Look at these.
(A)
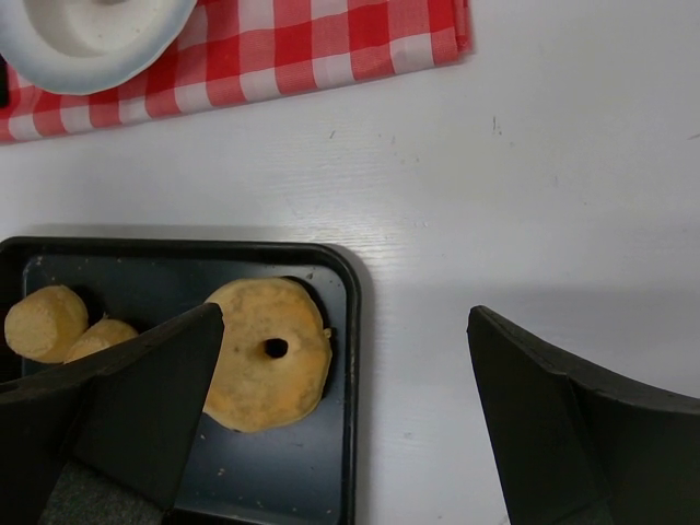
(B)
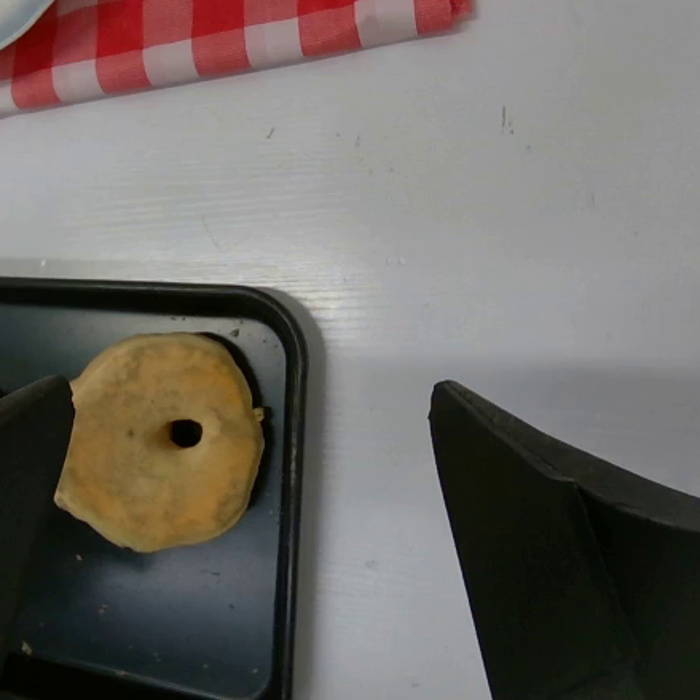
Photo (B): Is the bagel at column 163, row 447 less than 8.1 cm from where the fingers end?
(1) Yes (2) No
(2)
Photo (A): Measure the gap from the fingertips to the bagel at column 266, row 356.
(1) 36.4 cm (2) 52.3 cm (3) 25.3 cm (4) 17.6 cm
(4)
